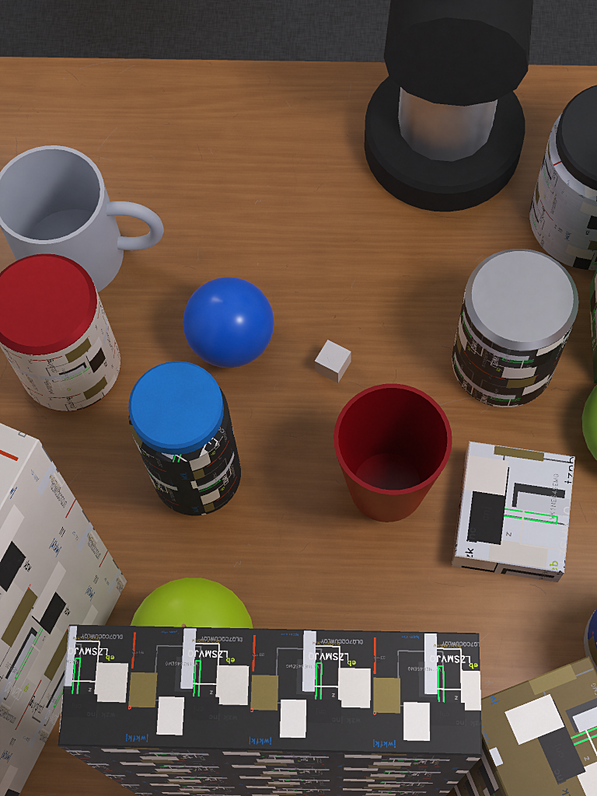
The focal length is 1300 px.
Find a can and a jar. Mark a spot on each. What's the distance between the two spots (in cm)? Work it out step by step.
Can: at (513, 326), depth ≈ 83.8 cm
Jar: at (185, 437), depth ≈ 78.3 cm
Offset in the image plane ≈ 21.8 cm
Depth offset = 83.8 - 78.3 = 5.5 cm
Straight-line distance = sqrt(offset in the image plane^2 + depth offset^2) = sqrt(21.8^2 + 5.5^2) = 22.5 cm
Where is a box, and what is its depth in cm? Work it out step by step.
Pixel: (273, 710)
Opposite edges: (61, 709), (480, 717)
Apparent size = sqrt((480 - 61)^2 + (717 - 709)^2) = 419 px
Physical size ≈ 18.9 cm
Distance from the camera = focal length * physical size / apparent size = 1300 * 18.9 / 419 = 58.6 cm
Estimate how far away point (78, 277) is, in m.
0.859
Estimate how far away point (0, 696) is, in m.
0.726
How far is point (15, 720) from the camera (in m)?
0.771
